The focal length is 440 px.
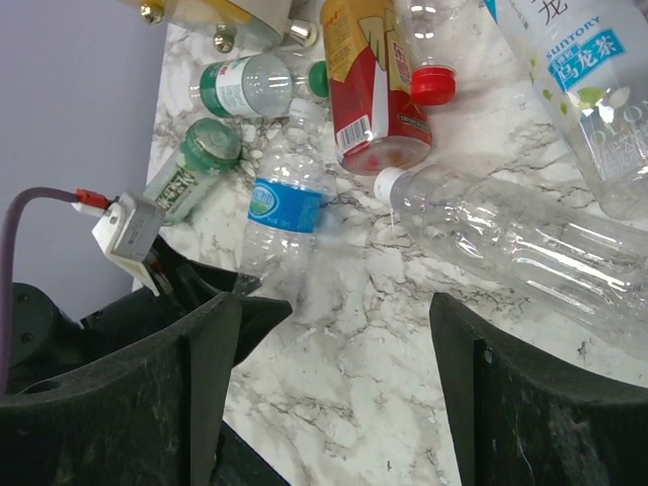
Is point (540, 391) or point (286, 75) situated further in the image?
point (286, 75)

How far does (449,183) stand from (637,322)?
0.158 meters

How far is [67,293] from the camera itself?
76.6cm

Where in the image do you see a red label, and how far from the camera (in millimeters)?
[371, 81], 320 millimeters

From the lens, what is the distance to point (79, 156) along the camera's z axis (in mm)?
732

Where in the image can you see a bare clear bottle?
(548, 253)

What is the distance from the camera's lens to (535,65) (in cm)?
24.2

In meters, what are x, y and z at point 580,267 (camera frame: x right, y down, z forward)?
(0.164, 0.016, 0.268)

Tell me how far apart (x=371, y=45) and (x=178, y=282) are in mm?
232

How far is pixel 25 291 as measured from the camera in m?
0.293

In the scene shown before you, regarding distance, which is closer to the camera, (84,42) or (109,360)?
(109,360)

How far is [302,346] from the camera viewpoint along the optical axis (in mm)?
459

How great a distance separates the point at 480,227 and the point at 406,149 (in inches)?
3.18

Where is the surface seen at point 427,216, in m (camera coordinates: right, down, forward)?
(0.084, -0.022, 0.350)

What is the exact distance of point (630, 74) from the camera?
201 mm

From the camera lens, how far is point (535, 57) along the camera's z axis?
240 millimetres

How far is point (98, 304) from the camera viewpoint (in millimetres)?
804

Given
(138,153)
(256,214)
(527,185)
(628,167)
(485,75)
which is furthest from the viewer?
(138,153)

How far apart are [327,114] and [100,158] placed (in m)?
0.484
